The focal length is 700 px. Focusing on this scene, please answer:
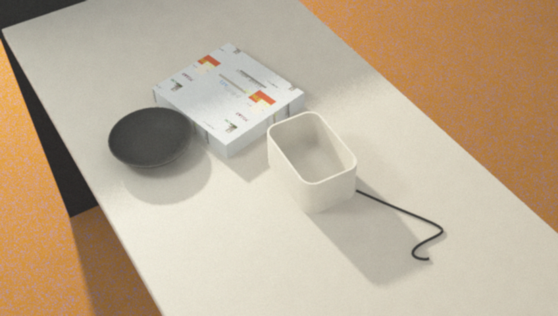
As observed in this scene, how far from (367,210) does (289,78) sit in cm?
43.3

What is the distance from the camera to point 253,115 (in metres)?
1.538

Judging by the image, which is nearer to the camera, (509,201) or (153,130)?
(509,201)

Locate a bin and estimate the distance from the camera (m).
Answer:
(311, 162), 1.493 m

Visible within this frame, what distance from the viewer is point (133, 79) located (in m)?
1.694

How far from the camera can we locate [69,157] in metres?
2.245

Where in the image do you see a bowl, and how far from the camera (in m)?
[150, 137], 1.552 m

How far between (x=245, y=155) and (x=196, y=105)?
0.165 metres

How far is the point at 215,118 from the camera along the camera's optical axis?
5.030ft

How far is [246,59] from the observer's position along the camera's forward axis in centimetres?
166.9

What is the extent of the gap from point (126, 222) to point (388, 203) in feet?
1.718

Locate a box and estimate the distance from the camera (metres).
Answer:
(229, 98), 1.577 metres

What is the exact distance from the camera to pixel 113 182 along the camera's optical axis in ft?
4.822

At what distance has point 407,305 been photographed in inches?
49.47

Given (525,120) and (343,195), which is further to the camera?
(525,120)

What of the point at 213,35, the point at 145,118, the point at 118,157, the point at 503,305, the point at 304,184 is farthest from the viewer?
the point at 213,35

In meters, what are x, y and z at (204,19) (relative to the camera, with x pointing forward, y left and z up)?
(1.853, 0.195, 0.365)

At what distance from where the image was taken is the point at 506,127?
267.3 centimetres

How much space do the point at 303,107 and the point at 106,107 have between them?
1.488 ft

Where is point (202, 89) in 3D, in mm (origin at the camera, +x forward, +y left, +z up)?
(1600, 174, 156)
